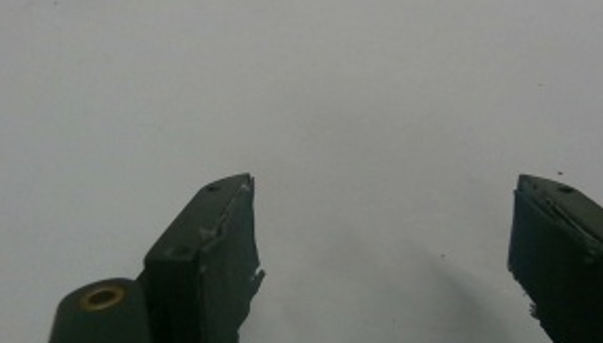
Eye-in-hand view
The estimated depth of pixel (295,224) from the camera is 0.13m.
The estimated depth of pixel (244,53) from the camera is 0.17m.
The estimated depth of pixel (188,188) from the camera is 0.14m.
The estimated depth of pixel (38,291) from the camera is 0.12m.
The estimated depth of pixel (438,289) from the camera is 0.12m.
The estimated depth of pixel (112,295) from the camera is 0.07m.
